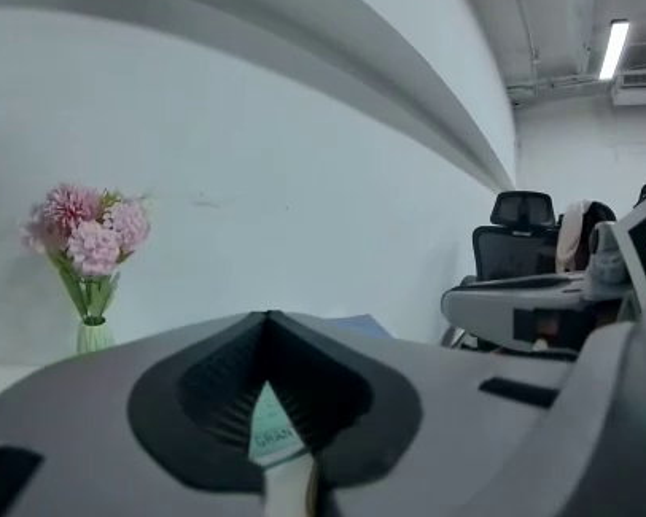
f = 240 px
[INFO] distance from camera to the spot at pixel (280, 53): 0.367 m.
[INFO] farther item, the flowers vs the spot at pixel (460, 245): The spot at pixel (460, 245).
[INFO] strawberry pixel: Not in view.
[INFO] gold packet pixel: Not in view.
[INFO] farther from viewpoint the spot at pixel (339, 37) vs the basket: Basket not found.
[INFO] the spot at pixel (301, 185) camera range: 0.483 m.
